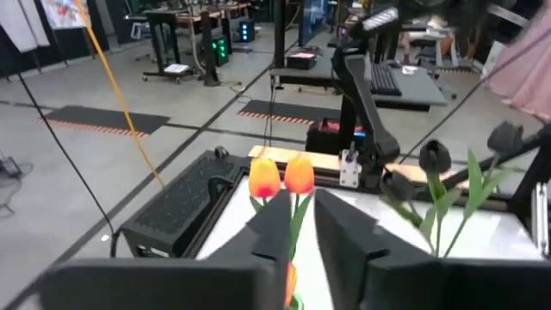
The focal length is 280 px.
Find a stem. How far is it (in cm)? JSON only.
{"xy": [466, 219], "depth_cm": 43.6}
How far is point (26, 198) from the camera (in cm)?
204.8
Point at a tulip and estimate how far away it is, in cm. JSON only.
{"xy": [264, 181], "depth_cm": 29.2}
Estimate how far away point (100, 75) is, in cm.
443.7
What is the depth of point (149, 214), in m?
1.077
